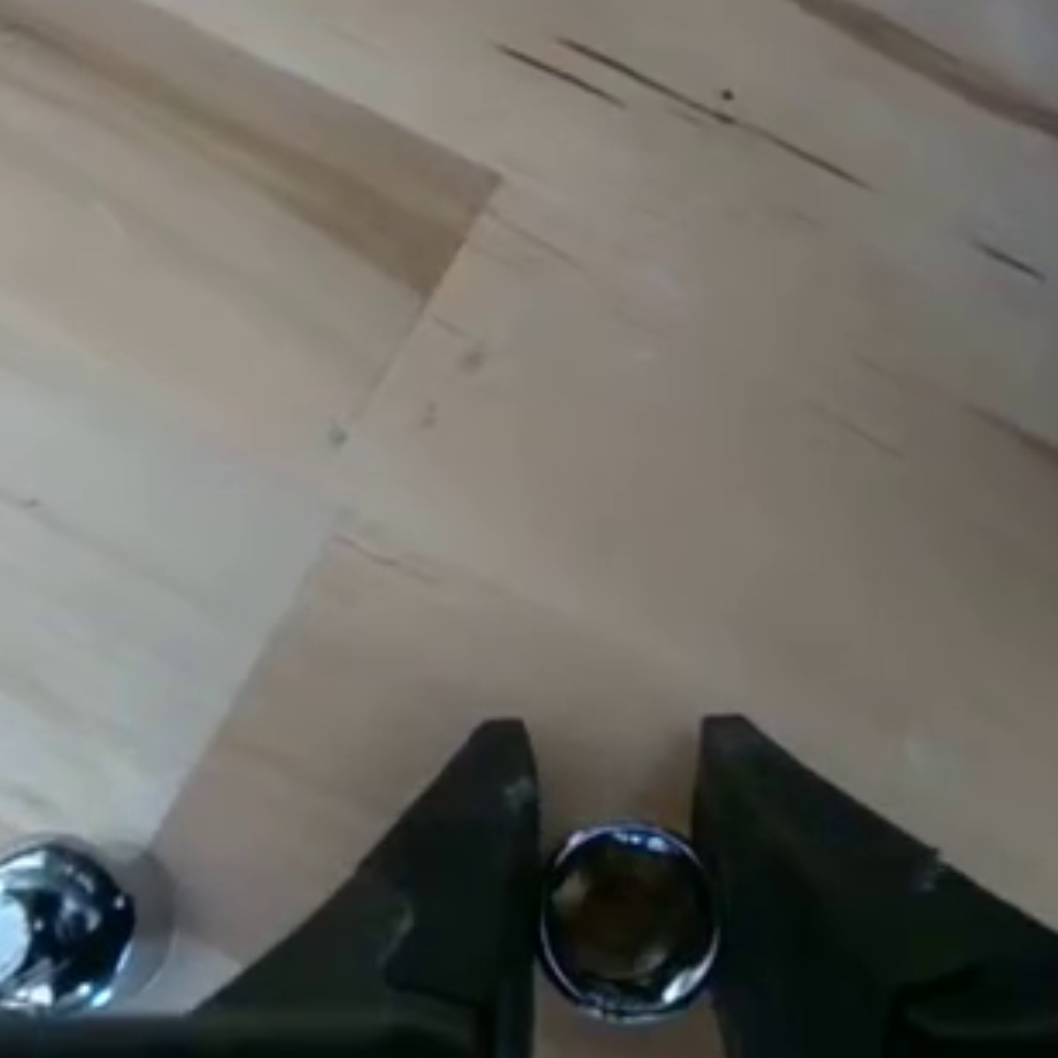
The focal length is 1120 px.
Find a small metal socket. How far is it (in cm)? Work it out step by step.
Location: (628, 904)
Edges: (628, 825), (628, 1021)
Span in the image = 1021 - 825 = 196 px
Actual span ~ 1.5 cm
Distance from the camera = focal length * actual span / span in the image = 1120 * 1.5 / 196 = 8.6 cm
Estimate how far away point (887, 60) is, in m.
0.131
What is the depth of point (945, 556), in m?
0.117
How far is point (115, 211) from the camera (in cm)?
12.0
